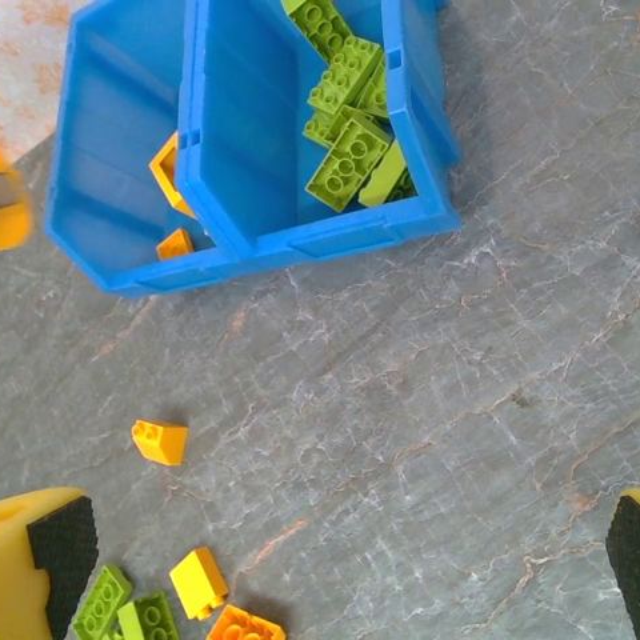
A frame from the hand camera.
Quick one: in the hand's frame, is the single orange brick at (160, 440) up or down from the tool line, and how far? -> It's 0.199 m down.
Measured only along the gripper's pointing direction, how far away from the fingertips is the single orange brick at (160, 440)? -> That'd be 0.261 m.
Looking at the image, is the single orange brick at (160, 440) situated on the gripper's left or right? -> Left!
